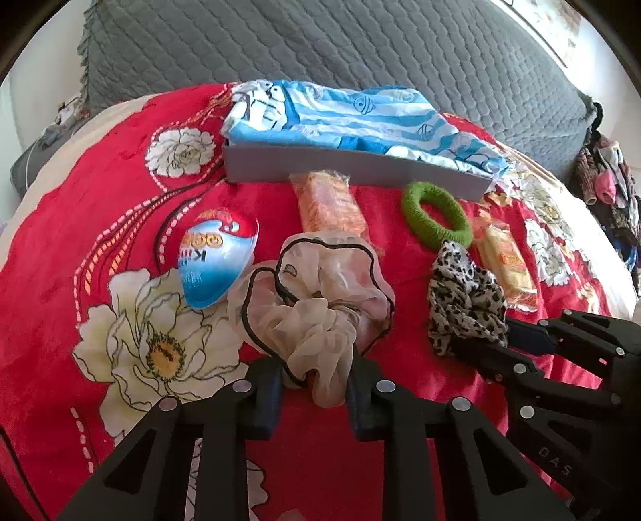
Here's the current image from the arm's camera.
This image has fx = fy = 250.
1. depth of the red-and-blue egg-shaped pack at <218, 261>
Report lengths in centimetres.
12.6
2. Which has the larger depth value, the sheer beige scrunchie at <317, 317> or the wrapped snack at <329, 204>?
wrapped snack
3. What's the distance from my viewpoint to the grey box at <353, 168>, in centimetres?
21.3
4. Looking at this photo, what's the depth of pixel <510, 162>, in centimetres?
35.2
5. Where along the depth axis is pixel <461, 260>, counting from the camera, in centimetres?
14.4
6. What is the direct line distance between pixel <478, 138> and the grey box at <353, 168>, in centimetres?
42.3
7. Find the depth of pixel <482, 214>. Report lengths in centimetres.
23.3
